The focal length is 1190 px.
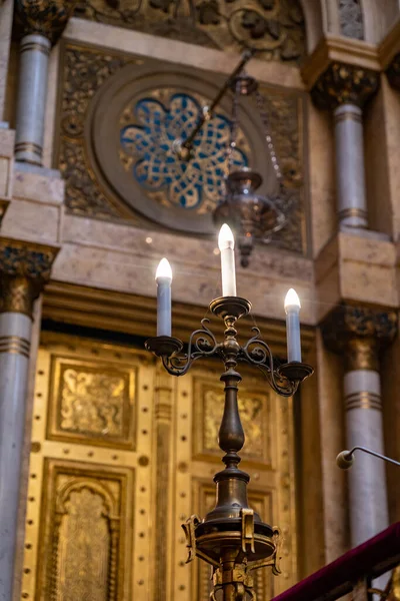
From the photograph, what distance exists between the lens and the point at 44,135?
25.9 ft

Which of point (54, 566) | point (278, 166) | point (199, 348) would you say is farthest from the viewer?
point (278, 166)

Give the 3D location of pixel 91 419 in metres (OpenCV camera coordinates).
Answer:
(-0.70, 0.76, 7.66)

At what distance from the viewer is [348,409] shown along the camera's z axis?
7.68 meters

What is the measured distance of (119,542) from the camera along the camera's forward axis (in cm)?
740

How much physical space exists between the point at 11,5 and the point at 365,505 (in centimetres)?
396

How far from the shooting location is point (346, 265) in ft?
25.8

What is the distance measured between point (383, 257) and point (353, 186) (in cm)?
63

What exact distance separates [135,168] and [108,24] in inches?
44.9

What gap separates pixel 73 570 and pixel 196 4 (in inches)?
170

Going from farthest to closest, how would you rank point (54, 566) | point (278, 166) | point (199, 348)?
point (278, 166), point (54, 566), point (199, 348)

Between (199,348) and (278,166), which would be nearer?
(199,348)

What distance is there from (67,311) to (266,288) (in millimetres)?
1345

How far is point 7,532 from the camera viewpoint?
6.41 meters

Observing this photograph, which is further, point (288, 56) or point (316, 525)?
point (288, 56)

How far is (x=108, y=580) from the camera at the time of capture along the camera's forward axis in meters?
7.28

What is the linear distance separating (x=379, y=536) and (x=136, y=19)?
5765mm

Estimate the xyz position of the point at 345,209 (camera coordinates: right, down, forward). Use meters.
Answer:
(1.01, -0.63, 8.28)

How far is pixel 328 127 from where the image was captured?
8.88 m

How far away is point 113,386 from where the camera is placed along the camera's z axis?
7.82 meters

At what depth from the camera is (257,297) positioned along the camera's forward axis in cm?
789

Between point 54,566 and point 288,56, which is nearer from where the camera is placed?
point 54,566

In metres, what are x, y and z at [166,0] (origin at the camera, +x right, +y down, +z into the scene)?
(-0.25, -2.24, 8.88)
